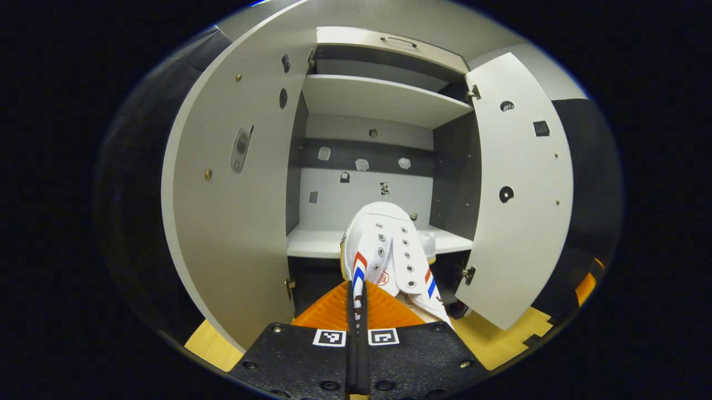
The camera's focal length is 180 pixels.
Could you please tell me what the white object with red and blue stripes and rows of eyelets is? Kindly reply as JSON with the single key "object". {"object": "shoe"}
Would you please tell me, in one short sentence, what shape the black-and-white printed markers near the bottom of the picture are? The printed markers are roughly square.
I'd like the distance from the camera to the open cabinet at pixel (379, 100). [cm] 45.4 cm
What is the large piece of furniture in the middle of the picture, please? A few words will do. A cabinet with open doors
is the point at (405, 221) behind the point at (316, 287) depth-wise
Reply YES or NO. NO
